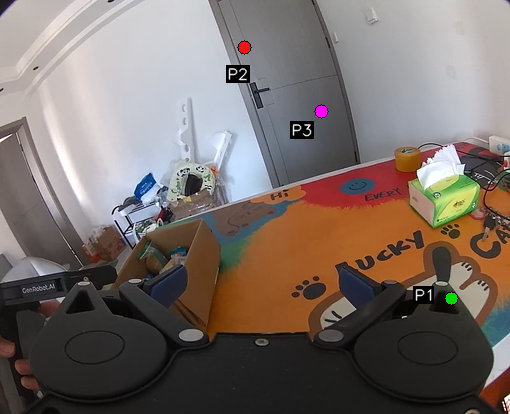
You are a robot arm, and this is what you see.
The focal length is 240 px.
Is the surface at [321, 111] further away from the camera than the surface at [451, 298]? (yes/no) Yes.
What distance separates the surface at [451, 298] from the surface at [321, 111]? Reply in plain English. Straight line: 2.05 m.
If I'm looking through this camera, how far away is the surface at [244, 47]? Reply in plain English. Somewhere near 1.62 m.
